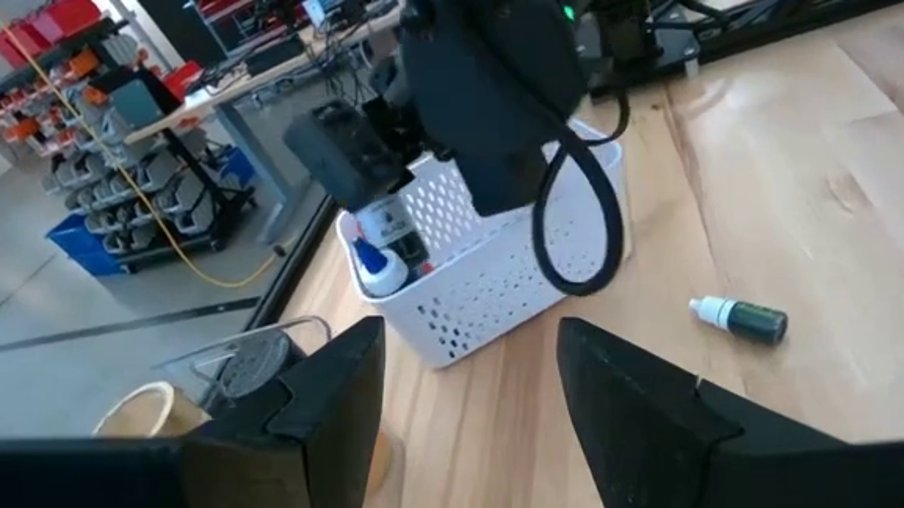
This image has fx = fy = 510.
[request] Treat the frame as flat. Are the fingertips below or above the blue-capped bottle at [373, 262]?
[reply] Below
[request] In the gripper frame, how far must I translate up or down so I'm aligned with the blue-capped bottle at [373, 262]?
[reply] Down by 56 mm
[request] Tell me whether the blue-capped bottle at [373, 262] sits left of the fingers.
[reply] Yes
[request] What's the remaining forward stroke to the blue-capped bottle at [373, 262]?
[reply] 196 mm
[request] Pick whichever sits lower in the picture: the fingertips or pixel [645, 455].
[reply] Pixel [645, 455]
